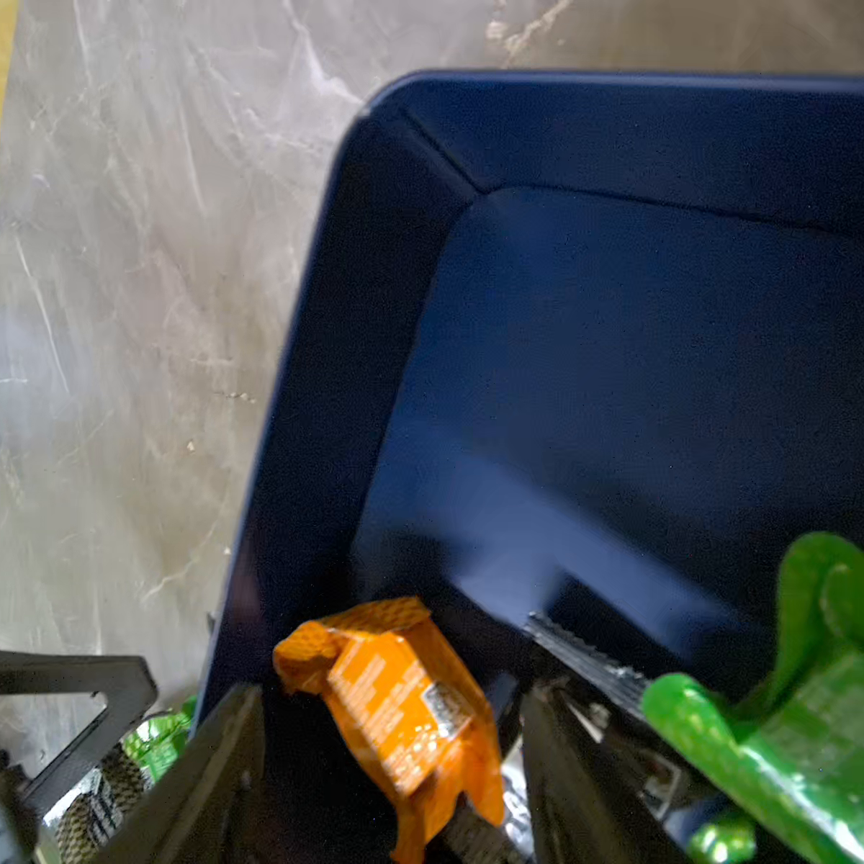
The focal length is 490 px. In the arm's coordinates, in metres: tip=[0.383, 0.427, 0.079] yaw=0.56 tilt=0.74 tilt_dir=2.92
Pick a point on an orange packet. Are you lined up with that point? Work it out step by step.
Orange packet: pixel (371, 658)
Where the gripper would land if lowered straight down: (499, 617)
Offset right in the picture ≈ -0.032 m
Offset up in the picture ≈ -0.011 m
Picture right, in the arm's axes = (cos(yaw), sin(yaw)) = (cos(0.56), sin(0.56)) = (0.847, 0.531)
Picture up, in the arm's axes = (-sin(yaw), cos(yaw)) = (-0.531, 0.847)
Move = offset right × picture right + offset up × picture up = -0.032 × (0.847, 0.531) + (-0.011) × (-0.531, 0.847) = (-0.021, -0.026) m
Target = tip + move = (0.383, 0.427) + (-0.021, -0.026) = (0.362, 0.401) m
Distance to move = √((-0.021)² + (-0.026)²) = 0.033 m
Lined up (within 0.02 m)? 0.033 ≥ 0.02, so no
